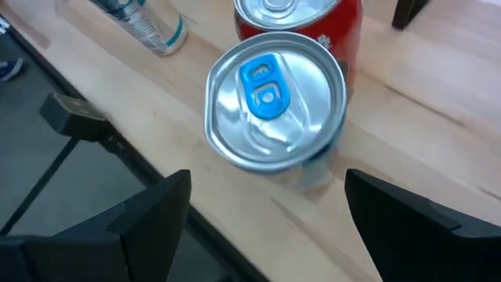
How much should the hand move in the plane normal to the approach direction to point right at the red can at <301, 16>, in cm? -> right by 1.2, up by 6.7
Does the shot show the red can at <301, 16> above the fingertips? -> yes
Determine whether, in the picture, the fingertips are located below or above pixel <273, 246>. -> above
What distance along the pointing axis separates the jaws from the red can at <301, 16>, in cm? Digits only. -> 2.6
